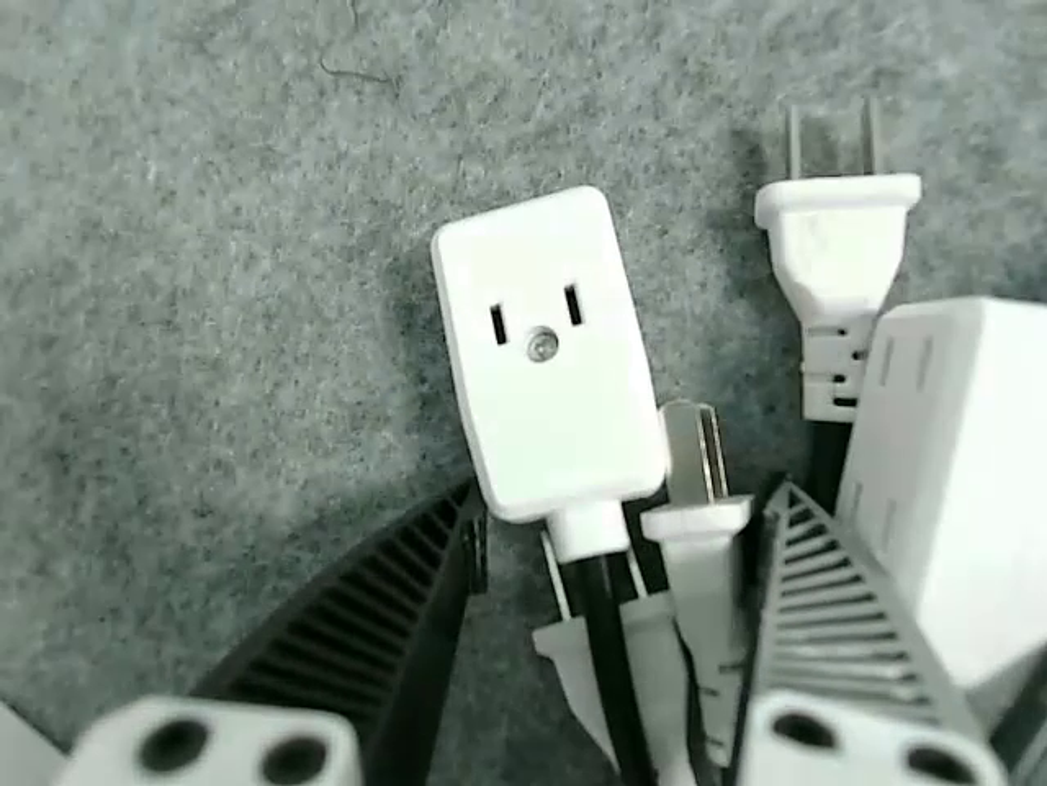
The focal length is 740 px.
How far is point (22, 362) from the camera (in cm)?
13.9
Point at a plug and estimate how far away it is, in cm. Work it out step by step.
Location: (835, 228)
Edge pixels: (769, 238), (894, 276)
Span in pixels = sqrt((894 - 769)^2 + (276 - 238)^2) = 131 px
Physical span ≈ 1.8 cm
Distance from the camera = focal length * physical span / span in pixels = 740 * 1.8 / 131 = 10.2 cm
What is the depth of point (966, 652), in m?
0.08
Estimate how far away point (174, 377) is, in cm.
13.3
